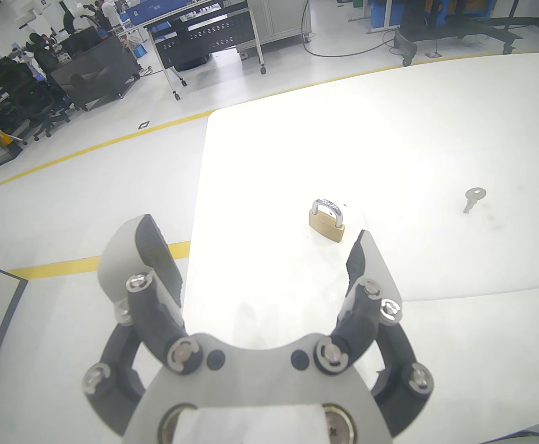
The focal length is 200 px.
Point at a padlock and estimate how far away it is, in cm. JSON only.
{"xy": [330, 227], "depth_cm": 23.2}
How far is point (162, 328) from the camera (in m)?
0.07
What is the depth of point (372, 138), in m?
0.33
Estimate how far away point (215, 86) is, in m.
2.22
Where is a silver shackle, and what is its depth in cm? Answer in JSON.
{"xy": [324, 202], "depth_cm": 21.4}
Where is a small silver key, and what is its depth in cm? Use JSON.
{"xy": [474, 194], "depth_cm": 22.4}
